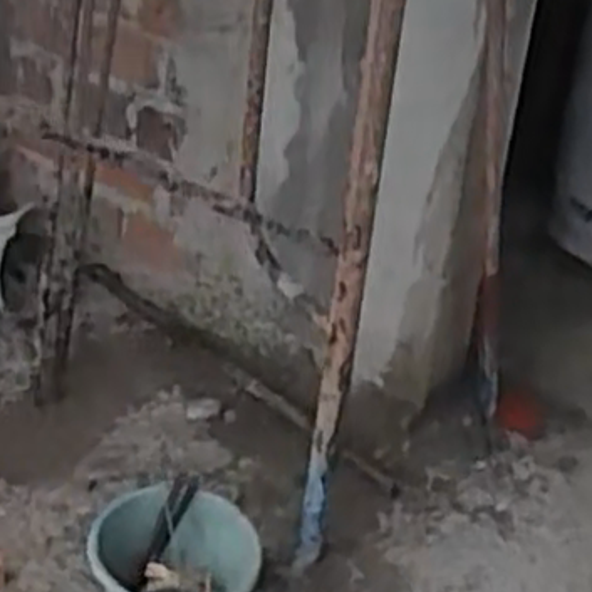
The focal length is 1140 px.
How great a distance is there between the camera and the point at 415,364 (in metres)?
2.151

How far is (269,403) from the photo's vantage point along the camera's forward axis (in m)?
2.143

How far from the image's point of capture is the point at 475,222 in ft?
6.490

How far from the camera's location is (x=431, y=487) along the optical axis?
204.3 cm

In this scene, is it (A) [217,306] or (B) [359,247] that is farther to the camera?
(A) [217,306]

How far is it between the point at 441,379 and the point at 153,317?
2.148 feet

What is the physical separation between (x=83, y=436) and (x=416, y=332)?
63.2cm

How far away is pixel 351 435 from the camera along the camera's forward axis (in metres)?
2.050

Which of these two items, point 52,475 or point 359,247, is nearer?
point 359,247

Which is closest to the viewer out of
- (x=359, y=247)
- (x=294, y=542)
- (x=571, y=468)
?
(x=359, y=247)

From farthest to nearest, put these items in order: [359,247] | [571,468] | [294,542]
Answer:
[571,468] → [294,542] → [359,247]

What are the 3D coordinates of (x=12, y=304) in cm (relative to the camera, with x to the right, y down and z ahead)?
(-57.3, 1.7, 228.4)

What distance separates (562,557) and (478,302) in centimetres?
44.0

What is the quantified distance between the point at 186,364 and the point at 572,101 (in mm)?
1103

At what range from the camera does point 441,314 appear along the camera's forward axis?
209.2cm

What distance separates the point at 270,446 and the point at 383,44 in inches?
35.64

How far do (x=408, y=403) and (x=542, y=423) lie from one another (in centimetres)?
25.3

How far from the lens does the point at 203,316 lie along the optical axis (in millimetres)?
2374

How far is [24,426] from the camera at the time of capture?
210.1 cm

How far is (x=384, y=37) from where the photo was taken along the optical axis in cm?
143.6

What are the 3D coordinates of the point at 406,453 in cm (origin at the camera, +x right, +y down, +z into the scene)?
(19.3, 27.6, 208.0)

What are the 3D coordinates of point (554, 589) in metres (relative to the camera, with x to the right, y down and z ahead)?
(0.407, 0.462, 1.910)
